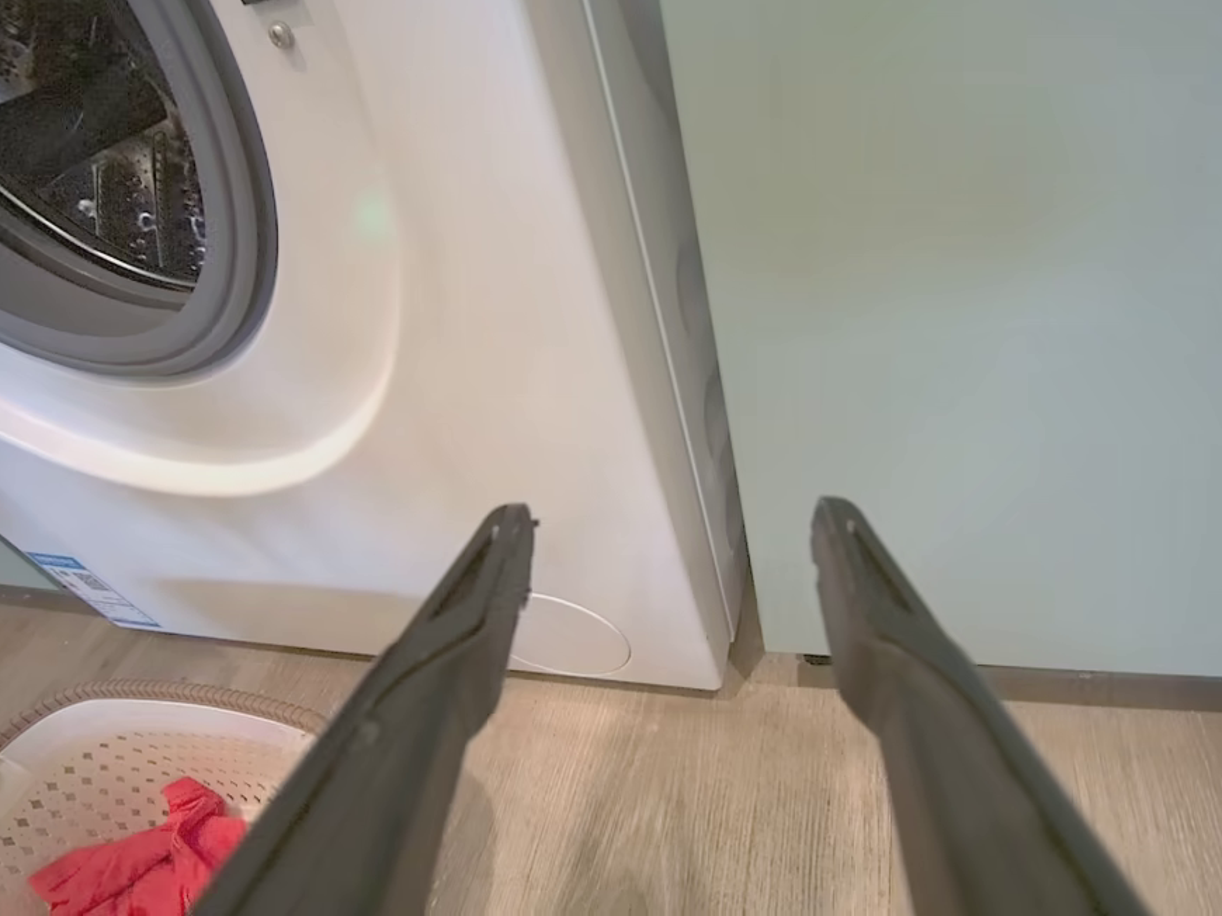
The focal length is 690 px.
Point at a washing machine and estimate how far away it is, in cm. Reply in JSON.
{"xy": [444, 326], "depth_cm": 29.6}
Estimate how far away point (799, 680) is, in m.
0.517
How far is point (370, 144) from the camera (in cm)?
25.9
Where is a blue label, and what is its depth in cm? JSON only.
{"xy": [83, 585], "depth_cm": 60.0}
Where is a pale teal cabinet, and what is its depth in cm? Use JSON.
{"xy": [1103, 254], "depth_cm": 22.9}
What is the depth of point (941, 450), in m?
0.301
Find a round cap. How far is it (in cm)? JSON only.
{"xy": [568, 635], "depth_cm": 47.2}
